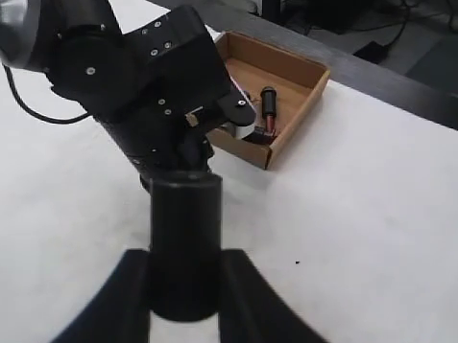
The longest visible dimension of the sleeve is 3.6 cm.
